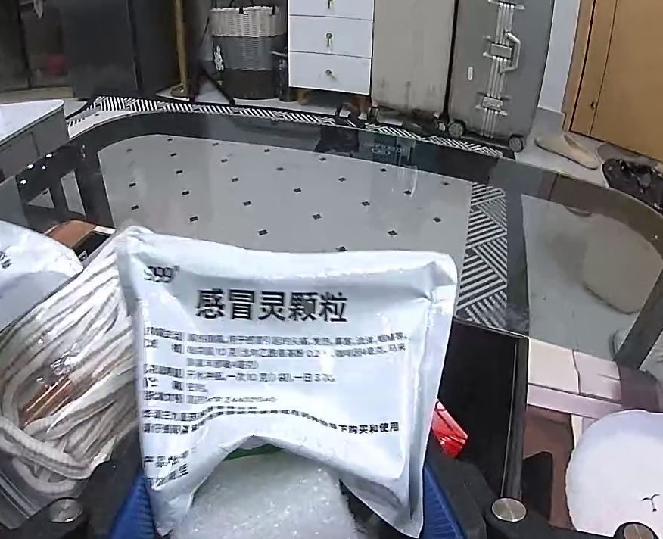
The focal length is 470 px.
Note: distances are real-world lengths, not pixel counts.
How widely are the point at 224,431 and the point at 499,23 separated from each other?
1739 millimetres

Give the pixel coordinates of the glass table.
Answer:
[606,267]

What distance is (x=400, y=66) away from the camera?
65.67 inches

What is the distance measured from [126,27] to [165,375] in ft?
7.409

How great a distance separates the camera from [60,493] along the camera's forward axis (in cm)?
9.9

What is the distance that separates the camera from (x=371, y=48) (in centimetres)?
166.7

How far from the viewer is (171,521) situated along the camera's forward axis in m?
0.080

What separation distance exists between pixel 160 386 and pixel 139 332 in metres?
0.013

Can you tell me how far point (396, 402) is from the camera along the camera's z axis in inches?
3.80

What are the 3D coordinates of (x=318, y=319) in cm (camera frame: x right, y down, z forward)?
(-0.3, 1.1, 10.4)

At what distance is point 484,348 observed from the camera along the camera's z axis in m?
0.145

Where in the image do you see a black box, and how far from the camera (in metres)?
(481, 388), 0.145 metres

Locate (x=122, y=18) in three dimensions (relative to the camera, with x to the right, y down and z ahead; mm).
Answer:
(-932, -1197, 1781)

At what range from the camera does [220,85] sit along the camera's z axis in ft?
6.791

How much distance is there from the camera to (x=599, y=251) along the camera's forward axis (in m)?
0.398

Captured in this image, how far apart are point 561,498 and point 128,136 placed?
592mm

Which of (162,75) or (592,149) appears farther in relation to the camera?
(162,75)

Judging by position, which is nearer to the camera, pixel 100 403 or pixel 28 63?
pixel 100 403

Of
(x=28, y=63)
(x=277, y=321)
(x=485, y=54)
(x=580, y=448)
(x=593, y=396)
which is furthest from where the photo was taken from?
(x=28, y=63)
